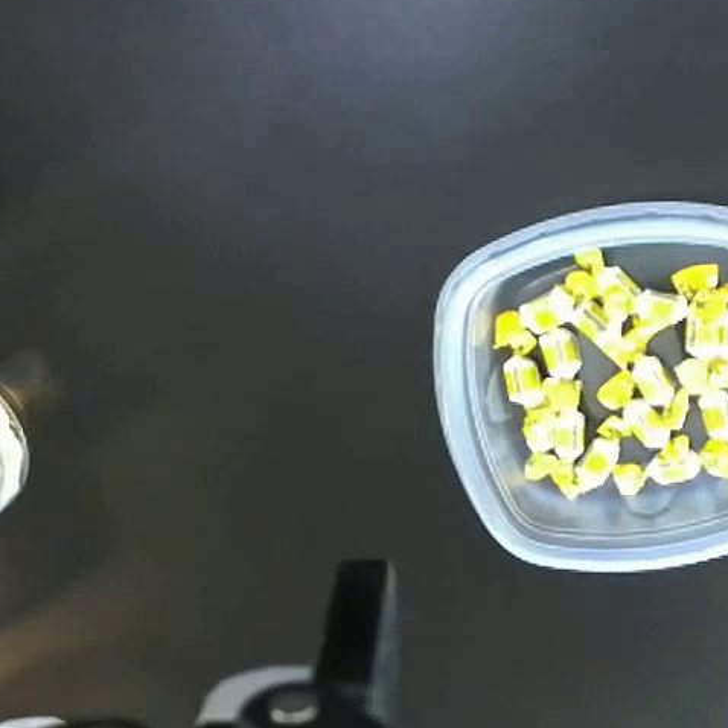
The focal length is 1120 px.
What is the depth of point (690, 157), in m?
0.521
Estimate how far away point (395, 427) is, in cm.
60.0
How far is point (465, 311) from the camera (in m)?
0.540
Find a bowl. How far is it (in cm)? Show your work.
Location: (648, 529)
Edge pixels: (608, 207), (653, 570)
Span in pixels = sqrt((653 - 608)^2 + (570 - 207)^2) = 366 px
Real span: about 18.4 cm
Depth = focal length * real span / span in pixels = 1120 * 18.4 / 366 = 56.3 cm
